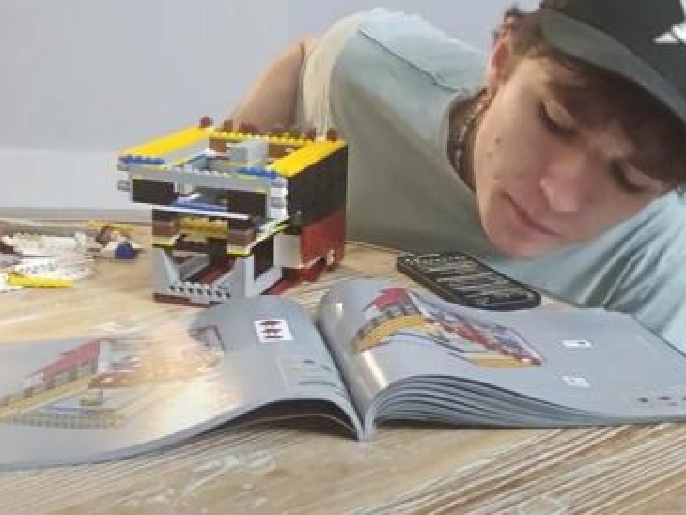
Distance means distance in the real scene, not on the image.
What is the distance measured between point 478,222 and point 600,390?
1.09 ft

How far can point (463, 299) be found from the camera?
90 cm

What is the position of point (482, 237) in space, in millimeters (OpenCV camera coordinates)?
(138, -20, 1055)

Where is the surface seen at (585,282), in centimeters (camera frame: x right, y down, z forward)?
(25, 3, 108)

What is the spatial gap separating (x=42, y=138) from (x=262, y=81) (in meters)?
1.26

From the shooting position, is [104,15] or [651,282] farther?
[104,15]

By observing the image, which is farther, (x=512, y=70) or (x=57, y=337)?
(x=57, y=337)

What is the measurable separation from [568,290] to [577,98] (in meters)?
0.52

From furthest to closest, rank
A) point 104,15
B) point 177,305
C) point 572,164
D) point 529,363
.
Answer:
point 104,15, point 177,305, point 529,363, point 572,164

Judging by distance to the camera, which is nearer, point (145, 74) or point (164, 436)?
point (164, 436)

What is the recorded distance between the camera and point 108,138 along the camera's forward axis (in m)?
2.53

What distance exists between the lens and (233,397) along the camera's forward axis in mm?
678

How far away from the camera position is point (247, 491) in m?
0.62

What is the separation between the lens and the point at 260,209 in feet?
2.84

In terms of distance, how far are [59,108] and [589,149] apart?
2.07 metres

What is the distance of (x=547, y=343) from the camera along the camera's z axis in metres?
0.81

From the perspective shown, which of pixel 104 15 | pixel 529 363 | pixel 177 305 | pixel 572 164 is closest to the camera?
pixel 572 164

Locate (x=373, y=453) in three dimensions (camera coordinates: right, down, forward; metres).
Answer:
(0.02, 0.12, 0.66)

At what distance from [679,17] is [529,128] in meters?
0.12

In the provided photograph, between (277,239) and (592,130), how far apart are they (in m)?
0.40

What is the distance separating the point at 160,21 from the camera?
2.44 metres

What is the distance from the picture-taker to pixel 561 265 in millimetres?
1071

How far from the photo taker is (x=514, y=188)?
68 centimetres
